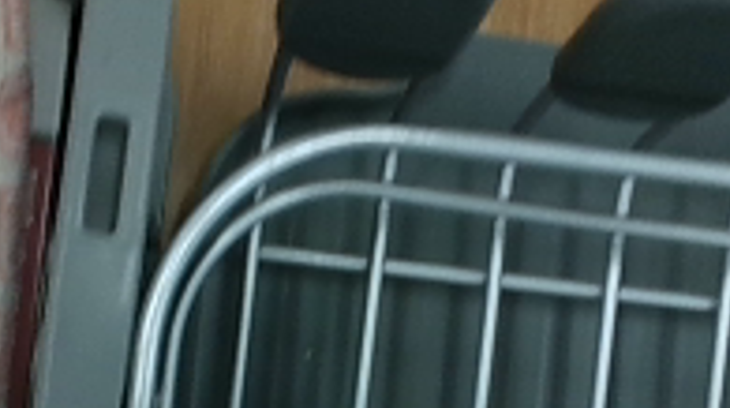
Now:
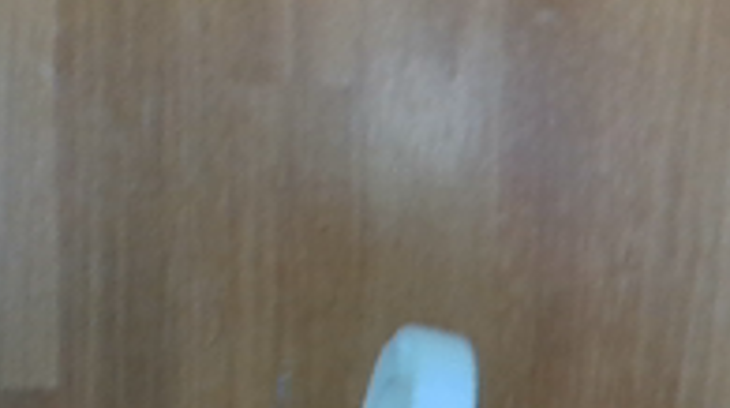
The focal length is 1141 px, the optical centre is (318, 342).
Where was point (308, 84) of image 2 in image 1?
out of view
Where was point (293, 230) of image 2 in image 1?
out of view
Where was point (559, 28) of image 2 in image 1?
out of view
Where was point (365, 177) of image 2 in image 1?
out of view
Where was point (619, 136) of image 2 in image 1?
out of view
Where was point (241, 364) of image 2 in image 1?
out of view
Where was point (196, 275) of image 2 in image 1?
out of view
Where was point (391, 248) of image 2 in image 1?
out of view
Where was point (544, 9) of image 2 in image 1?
out of view
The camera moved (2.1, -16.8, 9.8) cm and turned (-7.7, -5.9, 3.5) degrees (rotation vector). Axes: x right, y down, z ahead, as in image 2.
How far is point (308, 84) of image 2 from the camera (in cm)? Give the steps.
Match in image 1: out of view, so can't triangulate
Depth by eye ≈ 20.8 cm
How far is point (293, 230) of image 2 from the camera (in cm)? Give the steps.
Match in image 1: out of view, so can't triangulate
Depth by eye ≈ 21.1 cm
